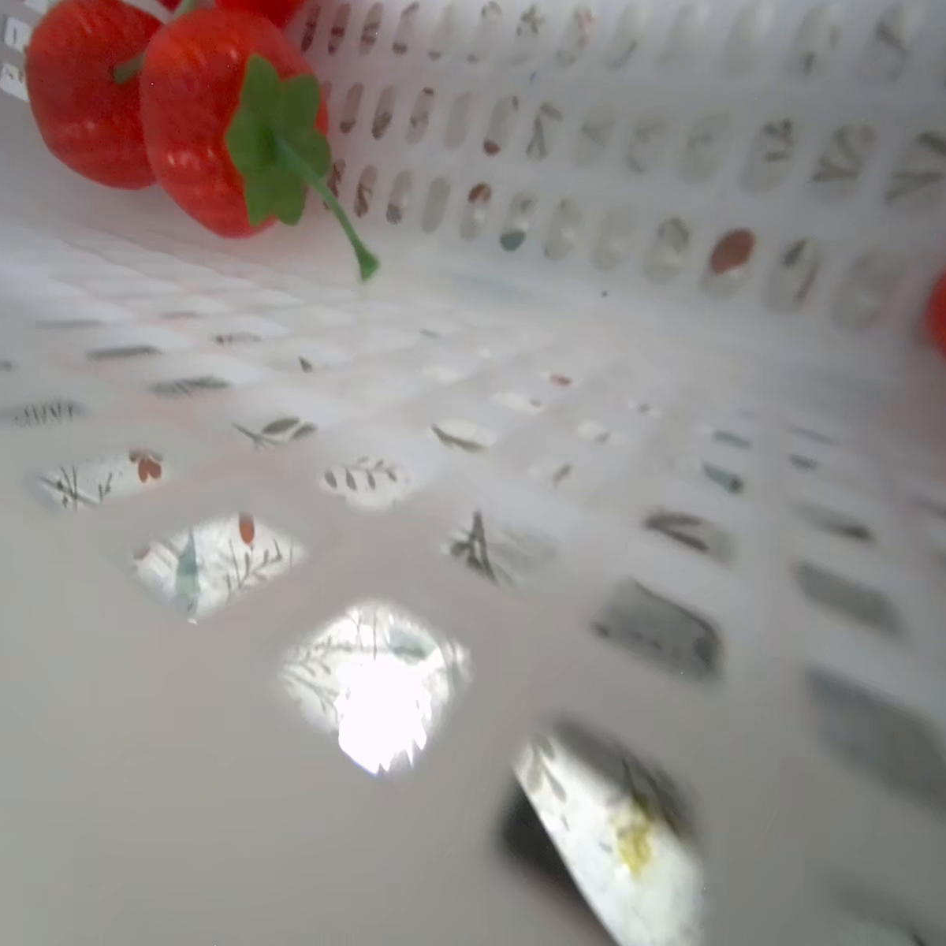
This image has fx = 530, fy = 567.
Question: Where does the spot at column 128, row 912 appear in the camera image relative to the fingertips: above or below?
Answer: below

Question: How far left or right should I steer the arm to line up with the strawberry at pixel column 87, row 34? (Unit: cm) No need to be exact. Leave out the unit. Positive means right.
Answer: -7

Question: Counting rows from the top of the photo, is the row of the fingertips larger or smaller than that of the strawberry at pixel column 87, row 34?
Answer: larger

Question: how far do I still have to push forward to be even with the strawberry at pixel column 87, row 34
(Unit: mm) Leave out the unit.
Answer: 76

